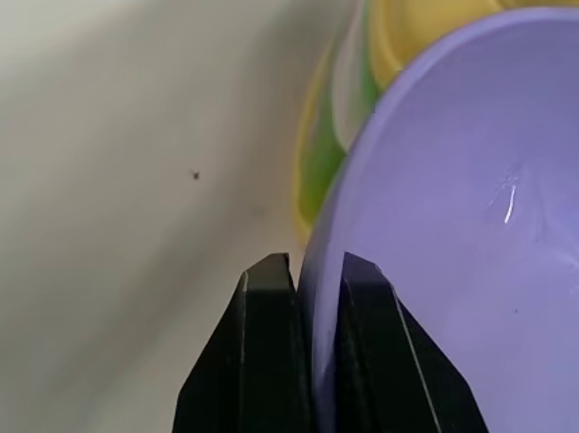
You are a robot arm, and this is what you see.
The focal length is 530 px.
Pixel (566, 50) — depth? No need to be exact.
Relative to the camera, pixel (566, 50) sits at a depth of 11 cm.
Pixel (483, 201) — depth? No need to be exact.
Relative to the camera, pixel (483, 201) sits at a depth of 14 cm.
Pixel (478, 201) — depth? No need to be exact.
Relative to the camera, pixel (478, 201) sits at a depth of 14 cm.
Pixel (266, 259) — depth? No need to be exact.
Relative to the camera, pixel (266, 259) sits at a depth of 8 cm.
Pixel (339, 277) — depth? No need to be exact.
Relative to the camera, pixel (339, 277) sits at a depth of 7 cm.
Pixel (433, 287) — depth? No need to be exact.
Relative to the camera, pixel (433, 287) sits at a depth of 13 cm.
